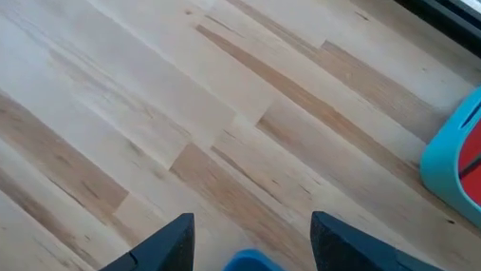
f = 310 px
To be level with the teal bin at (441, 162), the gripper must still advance 13.7 cm.
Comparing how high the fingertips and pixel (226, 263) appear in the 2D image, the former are higher.
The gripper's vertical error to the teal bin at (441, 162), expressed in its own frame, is 2.3 cm down.
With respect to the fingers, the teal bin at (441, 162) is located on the right.
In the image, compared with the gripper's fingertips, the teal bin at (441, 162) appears higher.
